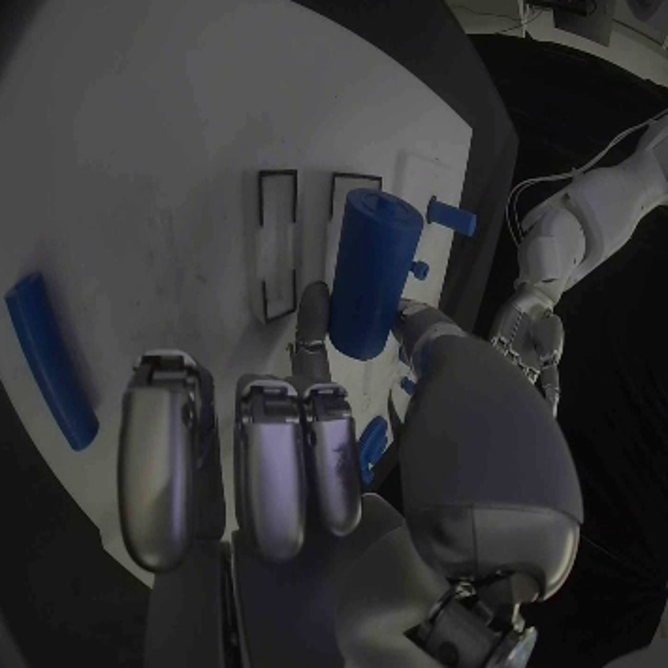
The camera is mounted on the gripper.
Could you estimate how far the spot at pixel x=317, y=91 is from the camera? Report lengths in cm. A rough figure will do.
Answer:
10 centimetres, roughly.
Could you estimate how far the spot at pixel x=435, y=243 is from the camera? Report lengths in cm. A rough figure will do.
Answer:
25 centimetres, roughly.
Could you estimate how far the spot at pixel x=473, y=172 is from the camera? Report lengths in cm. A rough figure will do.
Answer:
28 centimetres, roughly.
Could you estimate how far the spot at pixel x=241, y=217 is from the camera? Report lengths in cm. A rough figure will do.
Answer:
10 centimetres, roughly.
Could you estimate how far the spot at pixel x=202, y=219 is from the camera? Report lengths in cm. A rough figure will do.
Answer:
9 centimetres, roughly.
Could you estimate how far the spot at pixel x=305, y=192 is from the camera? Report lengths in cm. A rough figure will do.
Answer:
11 centimetres, roughly.
